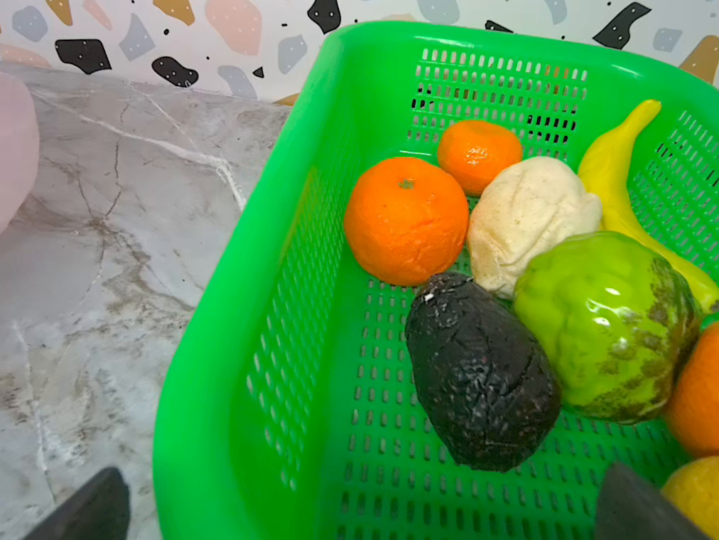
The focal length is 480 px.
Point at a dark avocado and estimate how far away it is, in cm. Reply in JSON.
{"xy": [486, 385], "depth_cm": 17.7}
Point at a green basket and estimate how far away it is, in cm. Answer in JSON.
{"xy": [334, 536], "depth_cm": 17.9}
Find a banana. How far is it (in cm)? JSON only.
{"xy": [604, 166], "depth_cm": 34.6}
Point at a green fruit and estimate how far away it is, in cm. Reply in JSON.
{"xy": [609, 311], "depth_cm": 19.1}
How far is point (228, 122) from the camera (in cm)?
43.1
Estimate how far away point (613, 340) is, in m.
0.19
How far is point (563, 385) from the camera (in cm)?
20.1
